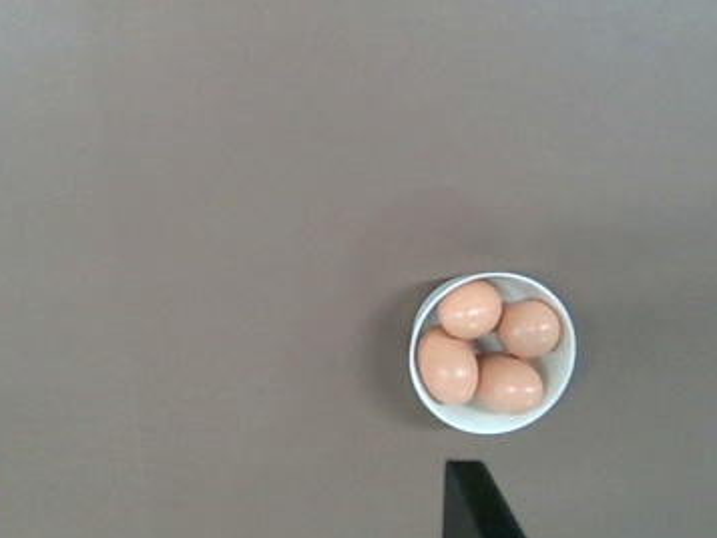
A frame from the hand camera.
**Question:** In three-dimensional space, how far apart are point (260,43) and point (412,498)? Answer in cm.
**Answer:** about 36.8 centimetres

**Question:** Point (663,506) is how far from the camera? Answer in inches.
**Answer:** about 26.1 inches

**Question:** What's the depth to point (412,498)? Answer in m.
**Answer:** about 0.632 metres

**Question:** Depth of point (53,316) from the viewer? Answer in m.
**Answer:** about 0.560 metres

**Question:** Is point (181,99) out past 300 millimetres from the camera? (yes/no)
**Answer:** yes

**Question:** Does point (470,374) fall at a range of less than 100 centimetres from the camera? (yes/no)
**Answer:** yes

